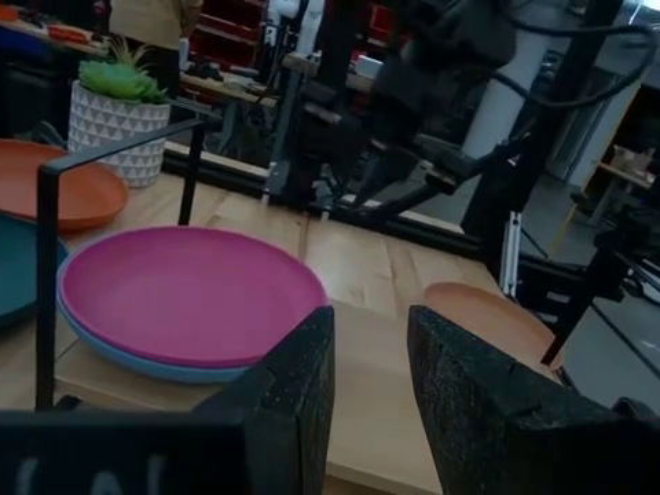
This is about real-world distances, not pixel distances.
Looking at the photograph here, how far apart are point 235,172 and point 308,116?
1.211 feet

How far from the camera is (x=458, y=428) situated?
73mm

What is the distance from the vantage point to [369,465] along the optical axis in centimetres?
28.4

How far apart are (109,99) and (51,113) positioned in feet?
7.762

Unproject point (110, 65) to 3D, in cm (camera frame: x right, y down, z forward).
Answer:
(-30.9, -25.7, 63.0)

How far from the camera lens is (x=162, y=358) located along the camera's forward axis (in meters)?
0.263

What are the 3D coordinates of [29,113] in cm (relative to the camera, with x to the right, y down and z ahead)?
(-170.9, -76.2, 253.8)

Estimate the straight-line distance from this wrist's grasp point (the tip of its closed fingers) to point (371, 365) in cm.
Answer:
28.2

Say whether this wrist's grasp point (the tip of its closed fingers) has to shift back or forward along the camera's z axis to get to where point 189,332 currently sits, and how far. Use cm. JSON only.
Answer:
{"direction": "forward", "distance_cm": 20.8}

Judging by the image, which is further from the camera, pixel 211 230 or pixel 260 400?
pixel 211 230

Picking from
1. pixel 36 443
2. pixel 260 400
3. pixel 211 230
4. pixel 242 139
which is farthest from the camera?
pixel 242 139

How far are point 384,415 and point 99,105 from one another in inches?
21.66

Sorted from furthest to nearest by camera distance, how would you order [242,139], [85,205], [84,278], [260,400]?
[242,139] → [85,205] → [84,278] → [260,400]

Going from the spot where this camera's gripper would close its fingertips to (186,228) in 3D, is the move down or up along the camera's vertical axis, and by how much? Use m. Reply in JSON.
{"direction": "up", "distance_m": 0.038}

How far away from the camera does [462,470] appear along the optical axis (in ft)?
0.240

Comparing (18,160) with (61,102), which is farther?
(61,102)

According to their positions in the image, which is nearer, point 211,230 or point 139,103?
point 211,230

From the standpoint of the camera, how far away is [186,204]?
443 millimetres

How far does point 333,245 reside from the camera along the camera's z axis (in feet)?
2.285

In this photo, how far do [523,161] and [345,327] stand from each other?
1.735ft

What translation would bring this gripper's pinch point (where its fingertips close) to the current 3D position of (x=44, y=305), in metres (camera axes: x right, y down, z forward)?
(-0.174, 0.013, 0.145)

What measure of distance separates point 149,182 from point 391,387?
0.522m

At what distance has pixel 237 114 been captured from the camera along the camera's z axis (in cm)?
315.5

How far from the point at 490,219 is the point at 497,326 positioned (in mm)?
286

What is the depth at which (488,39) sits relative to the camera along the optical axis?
1.294ft

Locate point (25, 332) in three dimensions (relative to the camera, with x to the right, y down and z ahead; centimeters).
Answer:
(-24.2, 6.7, 35.2)

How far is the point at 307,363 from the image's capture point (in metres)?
0.073
